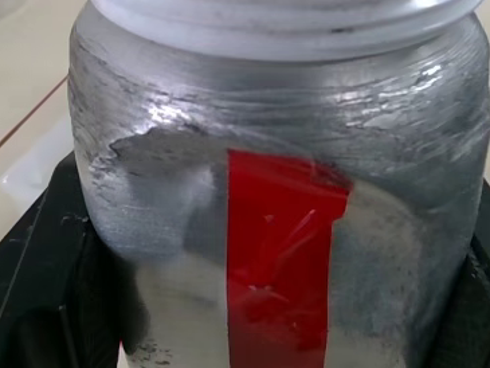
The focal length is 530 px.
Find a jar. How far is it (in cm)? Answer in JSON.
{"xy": [281, 113], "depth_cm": 5.3}
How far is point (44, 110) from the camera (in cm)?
35.8
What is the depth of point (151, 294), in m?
0.065
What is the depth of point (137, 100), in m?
0.056
